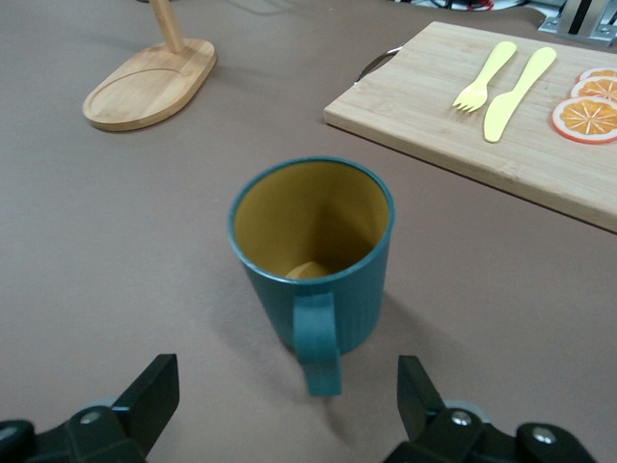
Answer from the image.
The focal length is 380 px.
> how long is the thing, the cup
About 114 millimetres
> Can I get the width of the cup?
About 72 millimetres
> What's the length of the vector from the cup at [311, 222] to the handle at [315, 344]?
About 100 millimetres
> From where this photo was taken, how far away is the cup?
About 242 millimetres
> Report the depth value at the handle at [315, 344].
About 158 millimetres
